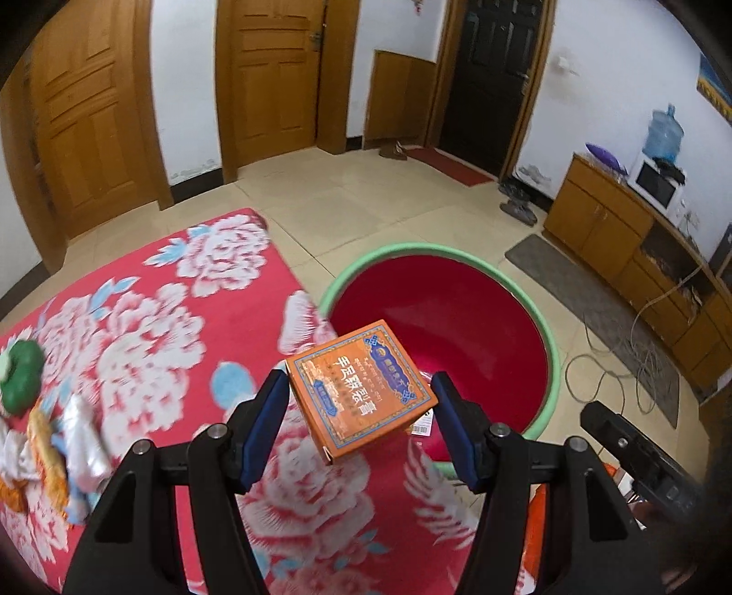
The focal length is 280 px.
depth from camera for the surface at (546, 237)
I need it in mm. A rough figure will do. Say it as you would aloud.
One thousand four hundred ninety-one millimetres.
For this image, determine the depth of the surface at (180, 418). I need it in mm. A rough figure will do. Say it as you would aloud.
One hundred fifty-six millimetres.
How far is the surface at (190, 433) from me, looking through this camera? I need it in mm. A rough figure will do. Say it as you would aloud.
One hundred fifty-one millimetres.
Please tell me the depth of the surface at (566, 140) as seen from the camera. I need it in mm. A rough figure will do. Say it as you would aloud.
One thousand three hundred eighty-two millimetres.
